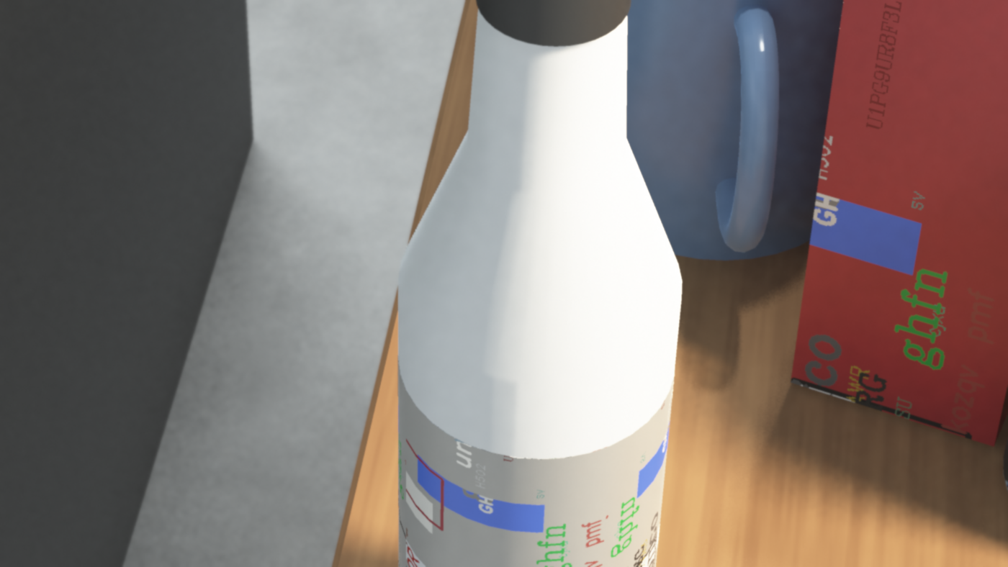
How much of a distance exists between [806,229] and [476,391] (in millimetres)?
245

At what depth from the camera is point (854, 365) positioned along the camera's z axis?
0.743m

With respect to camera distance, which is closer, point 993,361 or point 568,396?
point 568,396

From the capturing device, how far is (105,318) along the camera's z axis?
5.495 ft

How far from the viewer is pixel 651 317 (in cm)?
57.2

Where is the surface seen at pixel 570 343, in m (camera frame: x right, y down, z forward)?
(0.013, 0.012, 0.563)

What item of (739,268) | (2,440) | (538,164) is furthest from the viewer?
(2,440)

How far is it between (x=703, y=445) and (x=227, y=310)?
126.2 centimetres

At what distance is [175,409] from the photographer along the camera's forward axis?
1909 millimetres

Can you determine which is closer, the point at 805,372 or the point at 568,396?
the point at 568,396

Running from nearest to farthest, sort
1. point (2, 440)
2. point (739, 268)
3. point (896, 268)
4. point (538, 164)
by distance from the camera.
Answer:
point (538, 164), point (896, 268), point (739, 268), point (2, 440)

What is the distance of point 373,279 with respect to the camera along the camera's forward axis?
2.005 metres

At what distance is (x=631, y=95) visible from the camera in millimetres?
764

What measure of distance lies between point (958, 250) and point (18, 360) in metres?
0.863

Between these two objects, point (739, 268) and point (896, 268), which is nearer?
point (896, 268)

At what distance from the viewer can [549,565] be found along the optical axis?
23.88 inches

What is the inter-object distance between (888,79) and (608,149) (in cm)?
14.8

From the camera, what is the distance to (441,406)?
583mm

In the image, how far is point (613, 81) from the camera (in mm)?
538

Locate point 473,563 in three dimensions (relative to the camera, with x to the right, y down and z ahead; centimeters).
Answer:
(-0.7, 6.1, 61.0)

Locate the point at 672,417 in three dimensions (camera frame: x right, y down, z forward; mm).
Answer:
(45, 36, 749)

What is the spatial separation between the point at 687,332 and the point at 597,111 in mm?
240

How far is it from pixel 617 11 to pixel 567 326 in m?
0.070
